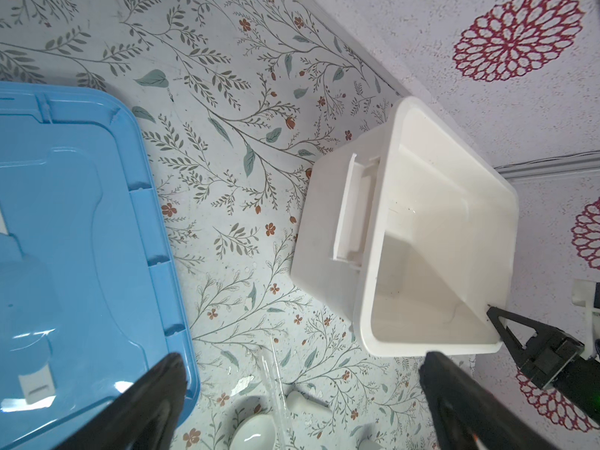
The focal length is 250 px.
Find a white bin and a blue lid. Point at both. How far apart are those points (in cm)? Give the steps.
White bin: at (407, 239), depth ≈ 51.7 cm
Blue lid: at (77, 316), depth ≈ 23.7 cm
Offset in the image plane ≈ 42.4 cm
Depth offset = 51.7 - 23.7 = 28.0 cm
Straight-line distance = √(offset in the image plane² + depth offset²) = √(42.4² + 28.0²) = 50.8 cm
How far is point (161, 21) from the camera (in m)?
0.282
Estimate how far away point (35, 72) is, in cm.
22.6
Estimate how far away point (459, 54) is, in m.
0.471
